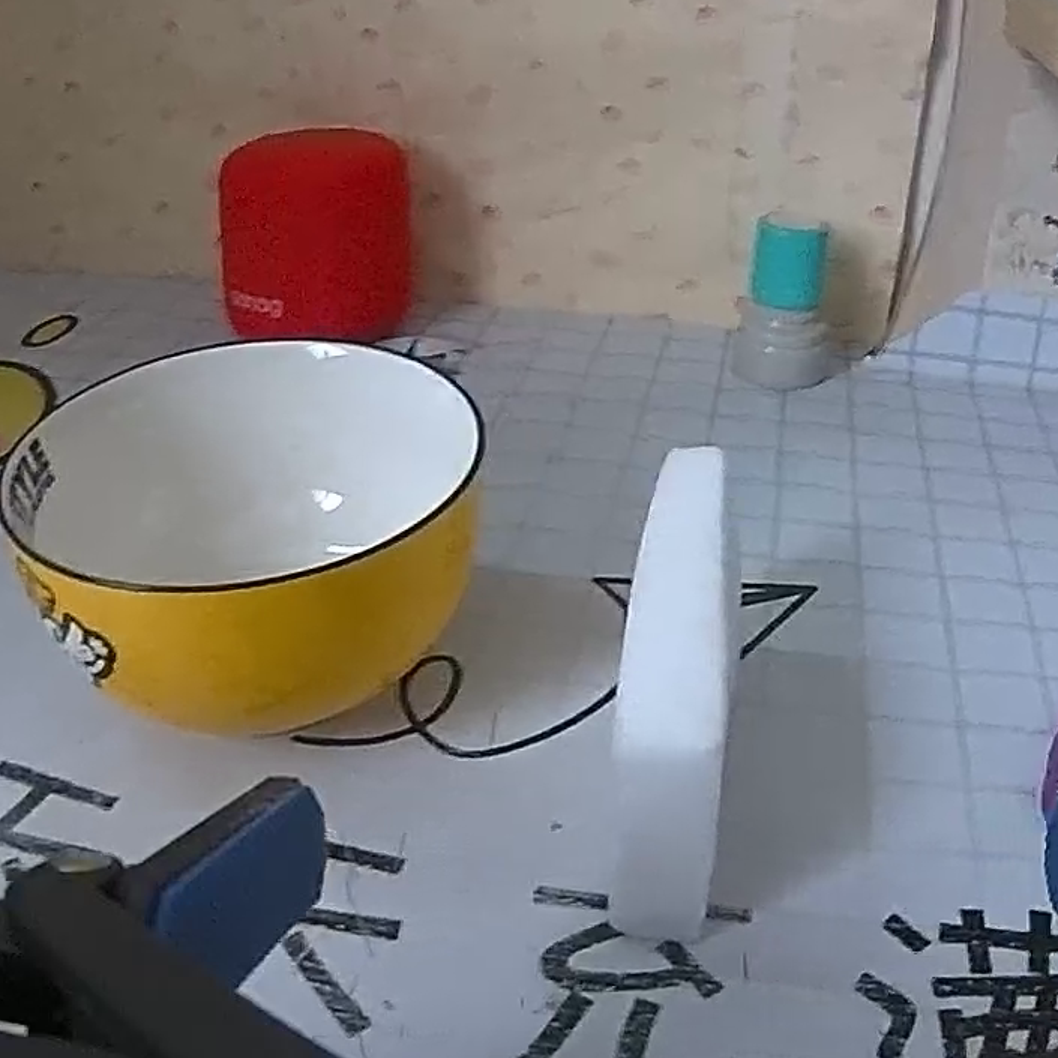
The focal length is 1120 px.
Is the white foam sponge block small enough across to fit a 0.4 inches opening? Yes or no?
No.
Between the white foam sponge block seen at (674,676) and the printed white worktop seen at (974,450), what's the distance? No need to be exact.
9 inches.
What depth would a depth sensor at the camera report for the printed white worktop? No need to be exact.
15 inches.
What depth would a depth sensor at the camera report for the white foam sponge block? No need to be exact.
7 inches.
